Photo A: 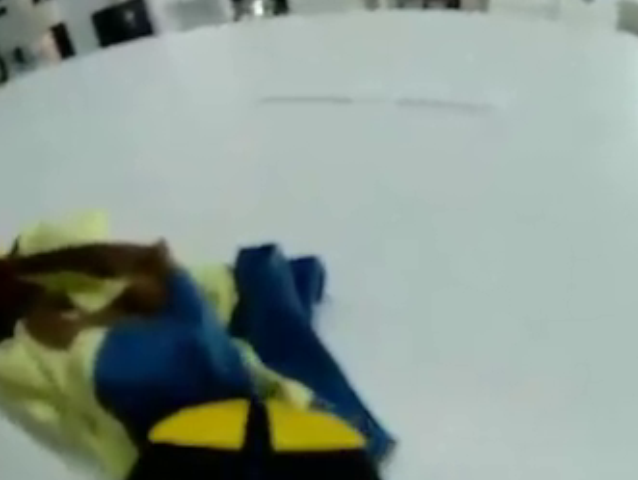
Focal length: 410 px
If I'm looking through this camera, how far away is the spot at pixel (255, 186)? 34.6 cm
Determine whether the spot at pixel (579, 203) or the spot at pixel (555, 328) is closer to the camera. the spot at pixel (555, 328)
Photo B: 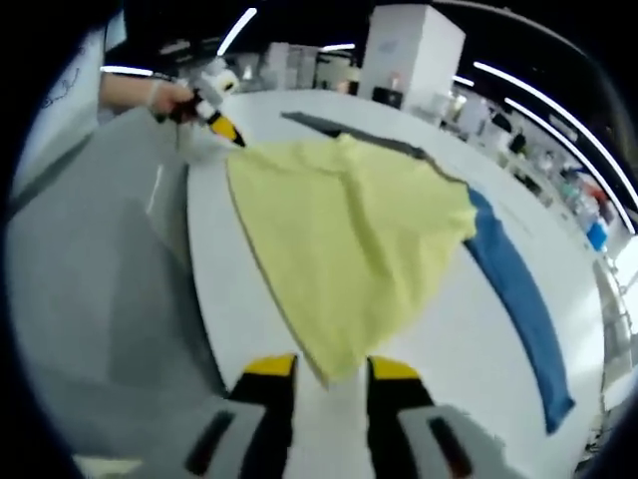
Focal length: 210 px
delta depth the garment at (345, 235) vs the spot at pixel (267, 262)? 3.2 cm
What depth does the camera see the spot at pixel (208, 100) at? 26.0 cm
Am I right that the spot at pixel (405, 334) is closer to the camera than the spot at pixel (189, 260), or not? yes
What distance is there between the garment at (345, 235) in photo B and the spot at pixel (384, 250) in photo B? 4.1 cm
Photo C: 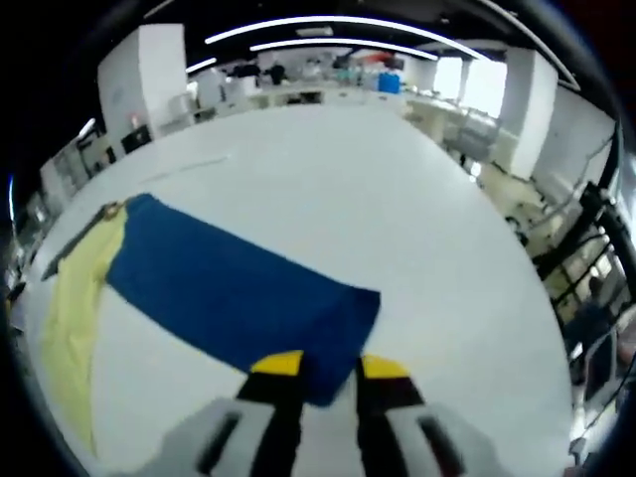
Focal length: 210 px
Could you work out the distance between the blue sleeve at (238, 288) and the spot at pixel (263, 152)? 29.6 cm
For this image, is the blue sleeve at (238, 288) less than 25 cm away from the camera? yes
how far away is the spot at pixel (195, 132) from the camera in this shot 59.5 cm
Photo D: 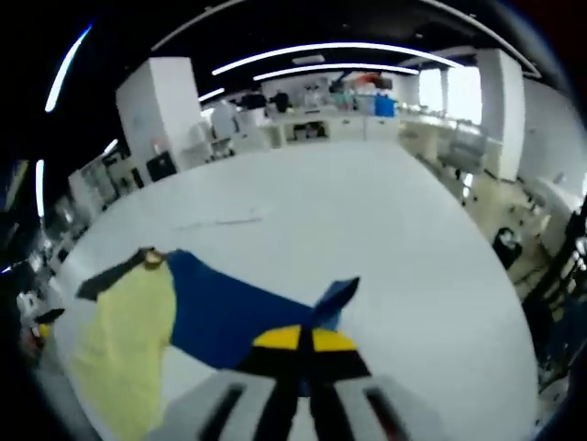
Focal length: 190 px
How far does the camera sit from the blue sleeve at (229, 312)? 23.5 cm
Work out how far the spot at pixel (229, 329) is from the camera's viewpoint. 21.6 cm
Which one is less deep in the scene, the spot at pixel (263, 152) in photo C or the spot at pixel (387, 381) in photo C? the spot at pixel (387, 381) in photo C
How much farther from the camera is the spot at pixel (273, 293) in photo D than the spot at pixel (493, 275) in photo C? 9.5 cm
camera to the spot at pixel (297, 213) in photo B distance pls 21.9 cm
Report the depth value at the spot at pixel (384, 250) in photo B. 19.3 cm
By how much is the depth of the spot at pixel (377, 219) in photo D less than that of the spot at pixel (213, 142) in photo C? 9.4 cm
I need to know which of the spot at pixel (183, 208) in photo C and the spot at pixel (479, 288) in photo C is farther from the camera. the spot at pixel (183, 208) in photo C
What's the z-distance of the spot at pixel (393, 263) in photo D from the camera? 26.0 cm
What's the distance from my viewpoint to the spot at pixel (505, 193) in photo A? 29.6 cm
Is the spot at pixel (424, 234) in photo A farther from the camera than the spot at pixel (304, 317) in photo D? yes
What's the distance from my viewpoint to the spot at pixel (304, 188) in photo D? 48.2 cm
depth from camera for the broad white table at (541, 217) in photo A 27.0 cm
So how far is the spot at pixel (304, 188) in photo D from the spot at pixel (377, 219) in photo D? 21.5 cm
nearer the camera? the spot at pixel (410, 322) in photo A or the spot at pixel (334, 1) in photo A the spot at pixel (410, 322) in photo A
